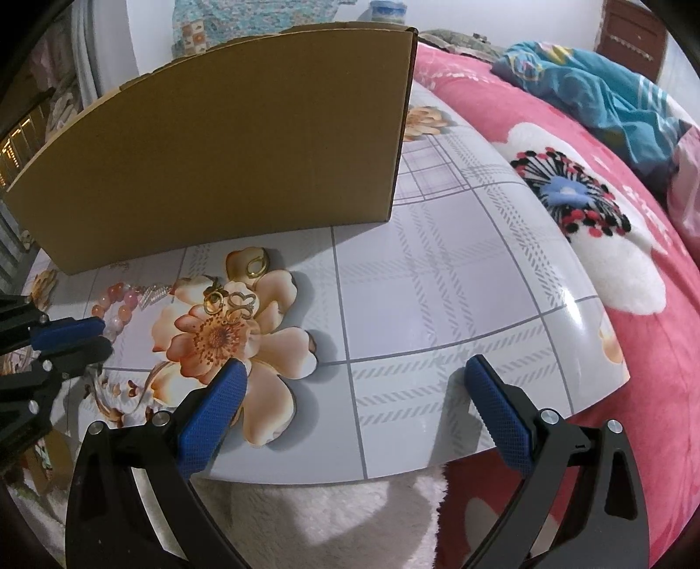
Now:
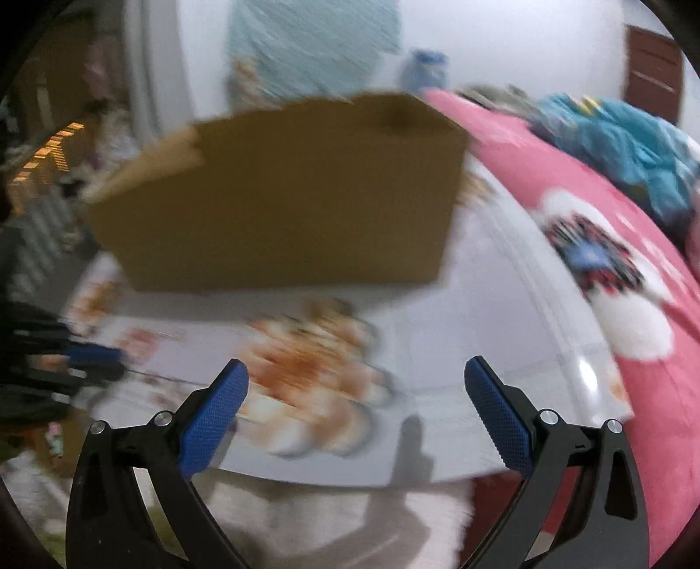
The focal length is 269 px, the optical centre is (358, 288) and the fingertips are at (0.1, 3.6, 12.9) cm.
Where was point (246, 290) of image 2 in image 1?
[169, 252]
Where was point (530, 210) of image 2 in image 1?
[496, 143]
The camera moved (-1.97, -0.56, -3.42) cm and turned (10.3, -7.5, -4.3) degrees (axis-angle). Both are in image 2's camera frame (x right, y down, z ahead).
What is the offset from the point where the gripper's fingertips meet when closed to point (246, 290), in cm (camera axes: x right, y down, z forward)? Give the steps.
Same point in image 1: (169, 252)
Lens distortion: too large to triangulate
Estimated depth ≈ 21.2 cm
Right of the camera ≈ -9.4 cm
Down from the camera ≈ 0.2 cm
Offset = (right, down, depth) − fingertips = (-9.4, 0.2, 21.2) − (0.1, 3.6, 12.9) = (-9.5, -3.4, 8.3) cm
If I closed now, would that point be between the fingertips? no
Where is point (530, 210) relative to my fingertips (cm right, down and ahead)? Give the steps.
Same point in image 1: (496, 143)
Lens distortion: too large to triangulate
Estimated depth ≈ 25.6 cm
Right of the camera ≈ 20.0 cm
Down from the camera ≈ -9.1 cm
Offset = (right, down, depth) − fingertips = (20.0, -9.1, 25.6) − (0.1, 3.6, 12.9) = (19.9, -12.7, 12.7) cm
If I closed now, would that point be between the fingertips? no
